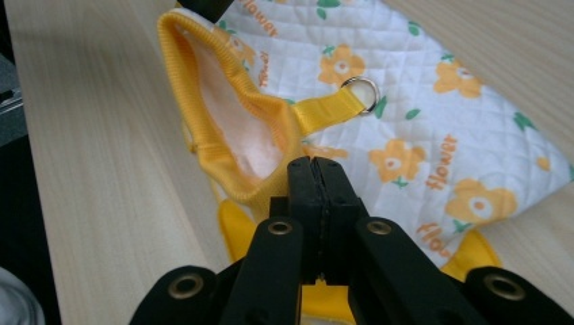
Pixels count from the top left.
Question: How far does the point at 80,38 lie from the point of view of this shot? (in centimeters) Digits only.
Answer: 25.4

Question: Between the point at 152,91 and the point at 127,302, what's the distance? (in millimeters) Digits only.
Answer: 143

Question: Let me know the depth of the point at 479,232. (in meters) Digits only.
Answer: 0.153

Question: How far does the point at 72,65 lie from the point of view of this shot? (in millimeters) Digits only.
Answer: 239

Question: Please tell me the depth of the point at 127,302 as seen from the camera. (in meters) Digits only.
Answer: 0.153

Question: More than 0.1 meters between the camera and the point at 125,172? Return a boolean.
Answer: True

